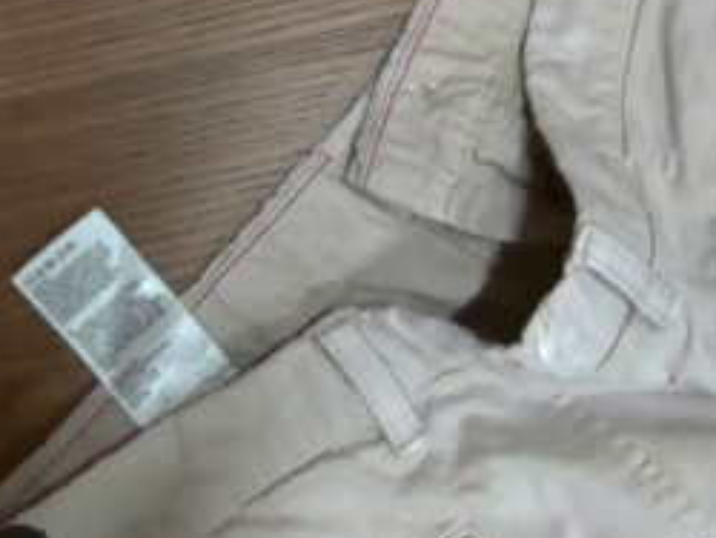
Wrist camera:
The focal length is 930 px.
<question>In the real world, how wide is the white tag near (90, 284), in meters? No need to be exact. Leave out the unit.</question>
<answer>0.04</answer>
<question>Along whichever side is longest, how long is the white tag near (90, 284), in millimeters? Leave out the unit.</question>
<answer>69</answer>
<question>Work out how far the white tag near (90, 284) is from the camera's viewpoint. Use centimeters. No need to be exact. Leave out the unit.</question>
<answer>31</answer>
